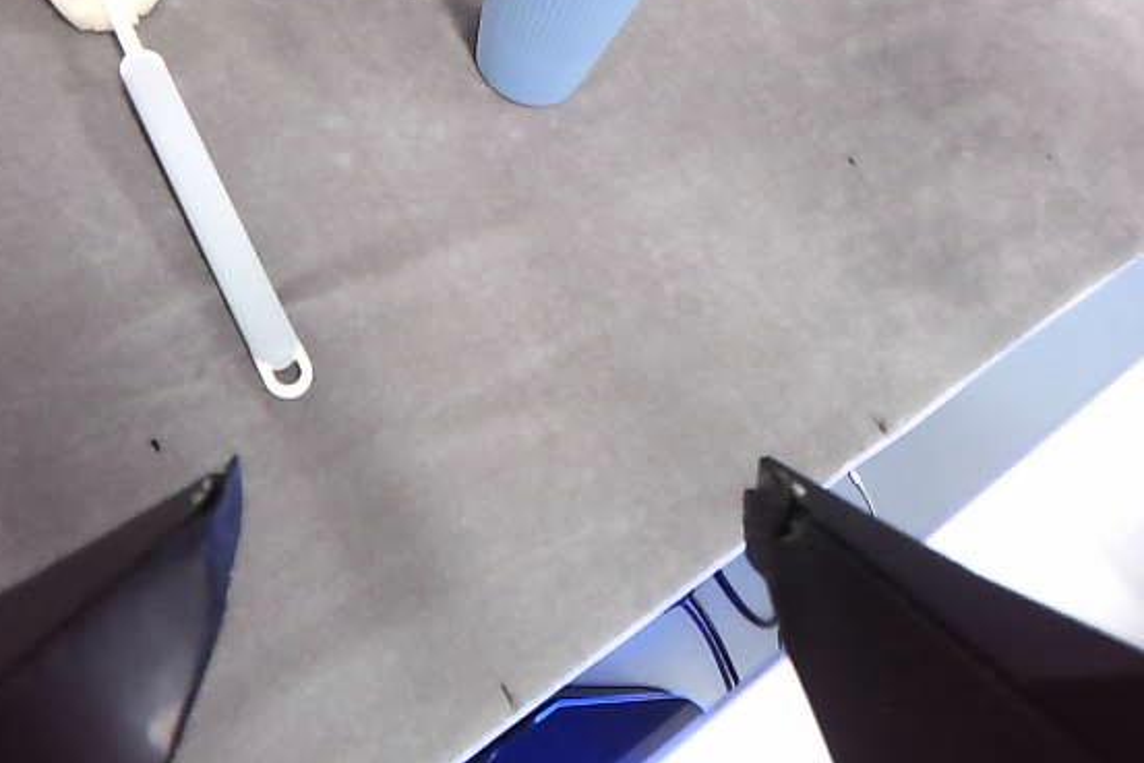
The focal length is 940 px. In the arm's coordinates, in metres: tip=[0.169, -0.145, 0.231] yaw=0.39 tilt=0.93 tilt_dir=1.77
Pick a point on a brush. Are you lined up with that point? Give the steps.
Brush: at (174, 116)
Where the gripper would land, going straight down: (337, 724)
Offset right in the image ≈ -0.089 m
Offset up in the image ≈ 0.227 m
Image right, in the arm's axes = (cos(yaw), sin(yaw)) = (cos(0.39), sin(0.39)) = (0.925, 0.380)
Image up, in the arm's axes = (-sin(yaw), cos(yaw)) = (-0.380, 0.925)
Move = offset right * image right + offset up * image up = -0.089 * (0.925, 0.380) + 0.227 * (-0.380, 0.925) = (-0.169, 0.176) m
Target = tip + move = (0.169, -0.145) + (-0.169, 0.176) = (0.000, 0.031) m
Distance to move = sqrt((-0.169)^2 + 0.176^2) = 0.244 m
Lined up (within 0.02 m)? 0.244 >= 0.02, so no
